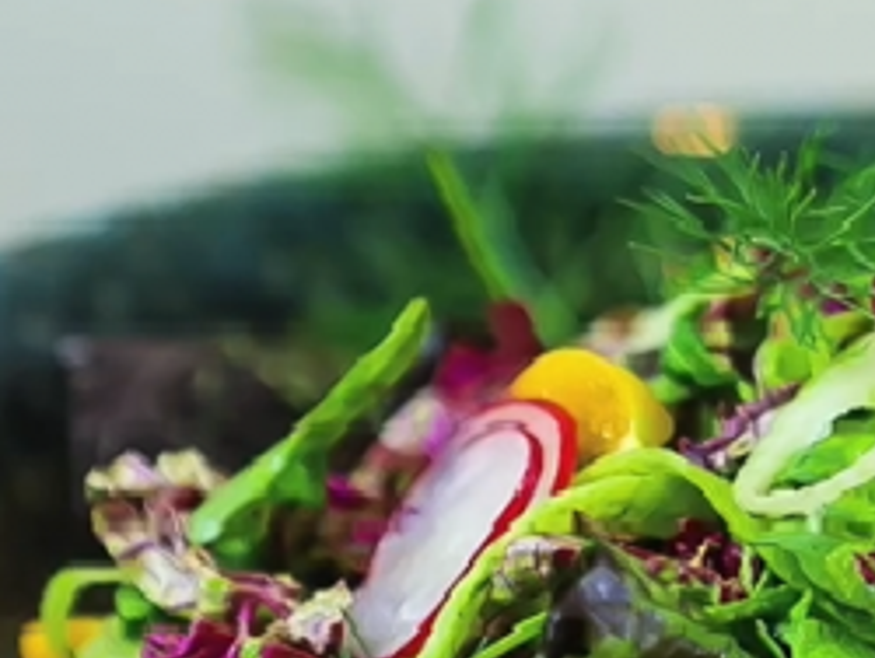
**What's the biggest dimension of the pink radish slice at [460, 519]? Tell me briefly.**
Somewhere around 3.8cm.

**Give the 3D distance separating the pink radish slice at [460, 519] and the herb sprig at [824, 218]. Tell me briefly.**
Just about 5.8cm.

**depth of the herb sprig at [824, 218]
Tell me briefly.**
Somewhere near 42.3cm.

